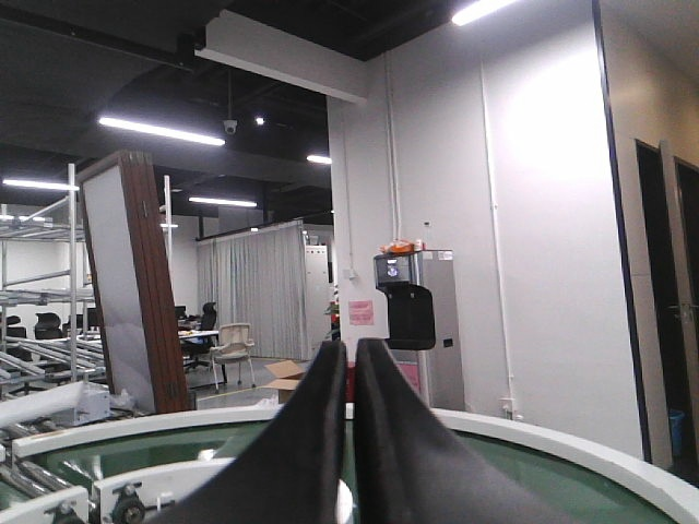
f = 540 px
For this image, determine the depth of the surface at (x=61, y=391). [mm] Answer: About 1852 millimetres.
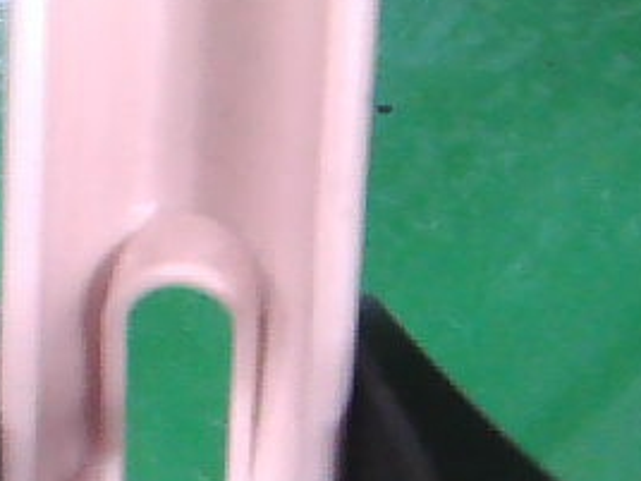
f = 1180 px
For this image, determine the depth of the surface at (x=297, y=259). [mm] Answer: About 109 millimetres.
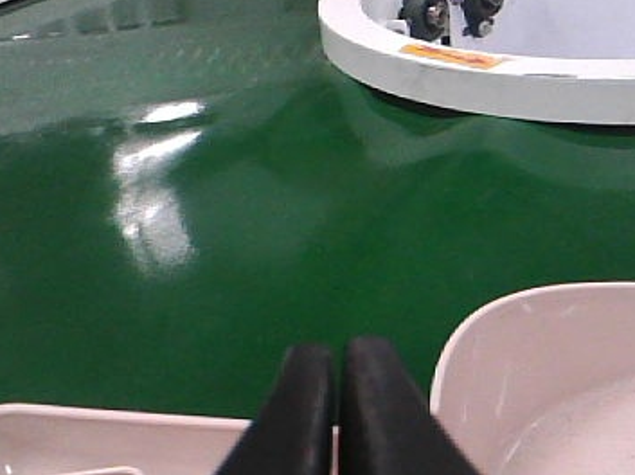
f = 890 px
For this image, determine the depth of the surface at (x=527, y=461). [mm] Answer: About 320 millimetres.
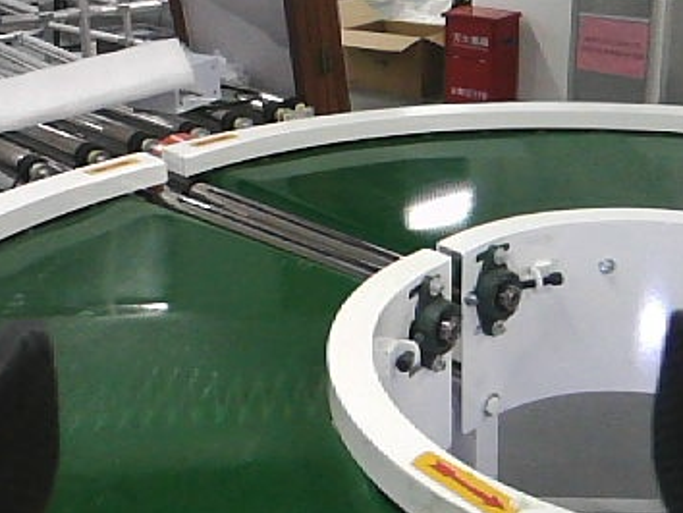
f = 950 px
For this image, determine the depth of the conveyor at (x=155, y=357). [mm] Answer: About 905 millimetres.
